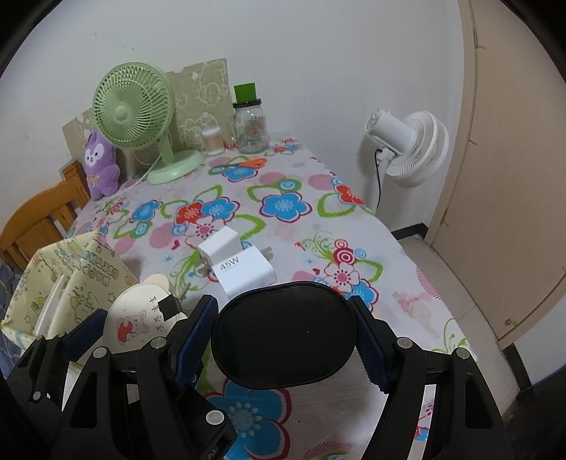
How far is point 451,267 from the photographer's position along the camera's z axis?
103.0cm

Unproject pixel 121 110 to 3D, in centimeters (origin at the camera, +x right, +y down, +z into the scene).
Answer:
(-32.9, -27.1, 29.4)

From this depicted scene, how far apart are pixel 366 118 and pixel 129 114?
74.9 centimetres

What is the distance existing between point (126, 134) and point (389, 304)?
566mm

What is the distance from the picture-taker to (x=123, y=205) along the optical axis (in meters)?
0.43

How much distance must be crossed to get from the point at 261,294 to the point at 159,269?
0.739 feet

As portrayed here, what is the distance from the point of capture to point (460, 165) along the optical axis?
0.78m

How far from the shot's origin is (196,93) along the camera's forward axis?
494mm

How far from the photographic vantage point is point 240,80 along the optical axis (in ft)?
1.65

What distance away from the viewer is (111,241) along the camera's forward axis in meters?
0.33

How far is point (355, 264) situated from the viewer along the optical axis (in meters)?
0.25

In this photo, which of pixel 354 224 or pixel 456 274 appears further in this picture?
pixel 456 274

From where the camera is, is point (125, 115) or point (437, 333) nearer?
point (437, 333)

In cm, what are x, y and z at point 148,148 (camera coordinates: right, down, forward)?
(-42.2, -29.9, 55.3)

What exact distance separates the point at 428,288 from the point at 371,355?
0.19 meters

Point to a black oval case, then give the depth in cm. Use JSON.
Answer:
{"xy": [287, 334], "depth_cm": 9.8}

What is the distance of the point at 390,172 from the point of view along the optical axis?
25.11 inches

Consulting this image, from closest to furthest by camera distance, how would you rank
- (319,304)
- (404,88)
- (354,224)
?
(319,304)
(354,224)
(404,88)
